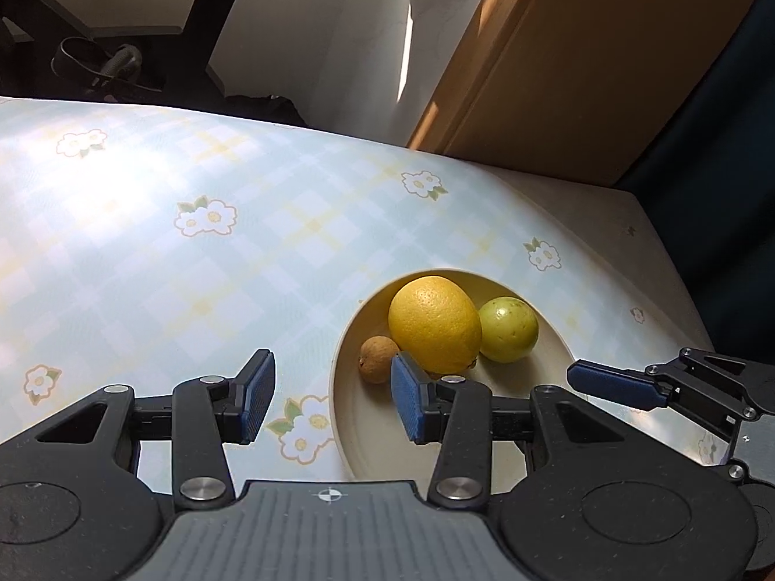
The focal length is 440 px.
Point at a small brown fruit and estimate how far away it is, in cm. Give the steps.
Position in the image: (379, 350)
Edges: (368, 382), (384, 336)
Apparent size = √((384 - 368)² + (382 - 336)²) = 49 px
Real size ≈ 2.9 cm
Distance = focal length · real size / apparent size = 440 · 2.9 / 49 = 26.0 cm
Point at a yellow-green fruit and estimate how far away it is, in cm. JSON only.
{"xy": [434, 324], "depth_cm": 24.6}
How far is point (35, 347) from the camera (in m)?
0.215
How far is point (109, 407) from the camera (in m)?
0.083
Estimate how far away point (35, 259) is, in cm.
24.6
